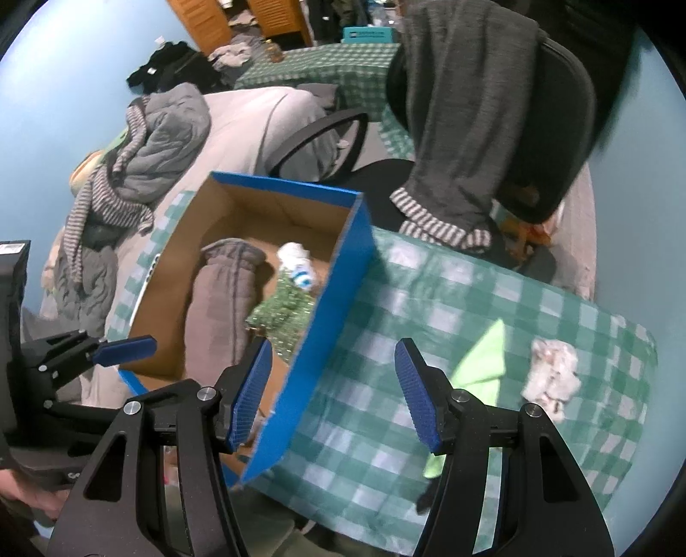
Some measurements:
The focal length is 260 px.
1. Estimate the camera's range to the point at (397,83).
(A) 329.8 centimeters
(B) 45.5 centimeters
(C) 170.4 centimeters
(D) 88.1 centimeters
B
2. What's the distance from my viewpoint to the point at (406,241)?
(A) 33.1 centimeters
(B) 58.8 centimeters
A
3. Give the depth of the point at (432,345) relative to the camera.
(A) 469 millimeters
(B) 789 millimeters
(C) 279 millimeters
C
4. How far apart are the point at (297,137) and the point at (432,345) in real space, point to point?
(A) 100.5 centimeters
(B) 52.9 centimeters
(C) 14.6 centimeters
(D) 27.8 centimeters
B
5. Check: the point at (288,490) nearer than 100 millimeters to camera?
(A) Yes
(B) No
B
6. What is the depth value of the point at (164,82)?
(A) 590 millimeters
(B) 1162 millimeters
B
